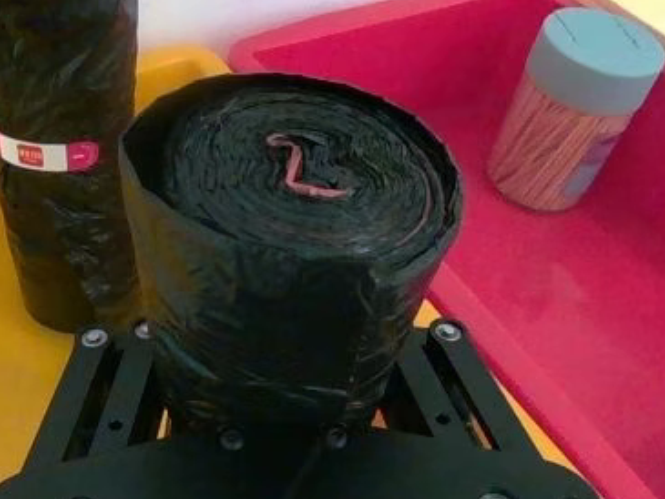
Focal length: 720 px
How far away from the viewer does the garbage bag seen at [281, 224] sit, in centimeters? 10.3
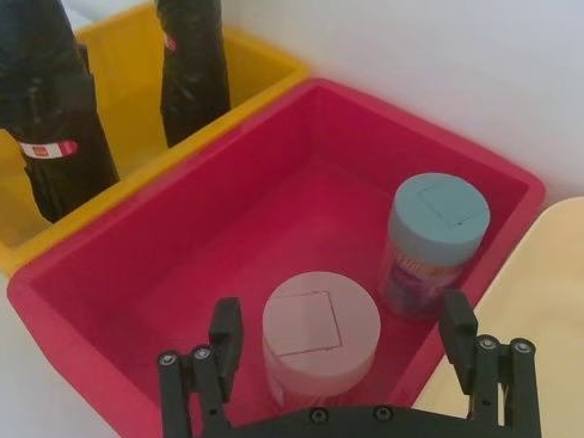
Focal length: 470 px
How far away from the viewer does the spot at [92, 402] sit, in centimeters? 18.7
